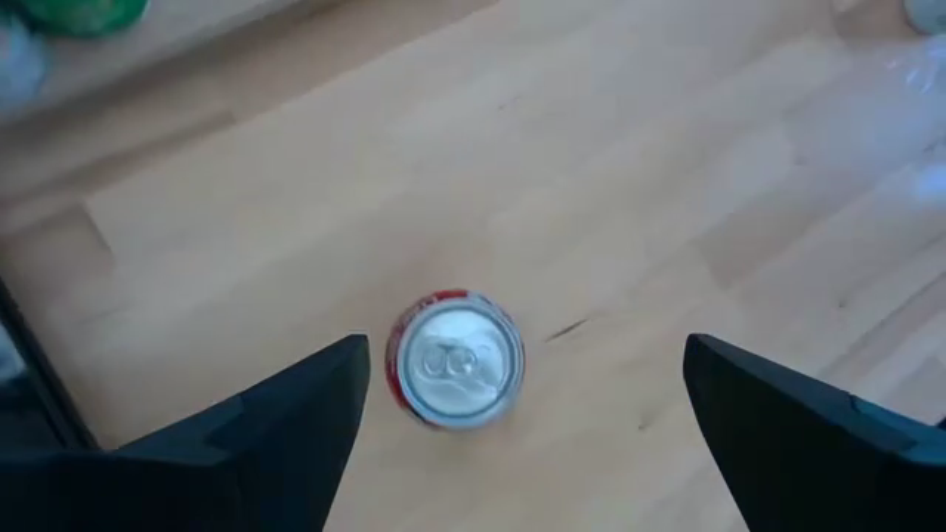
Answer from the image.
Input: Compute the distance along the gripper's forward axis from the finger tips to the can at (454,353). (in centimeters) Return JSON.
Output: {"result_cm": 8.3}
Input: what's the side-to-side gap from the fingers to the can at (454,353)
(in centimeters) Return JSON. Use signs: + is right.
Output: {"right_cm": -2.0}
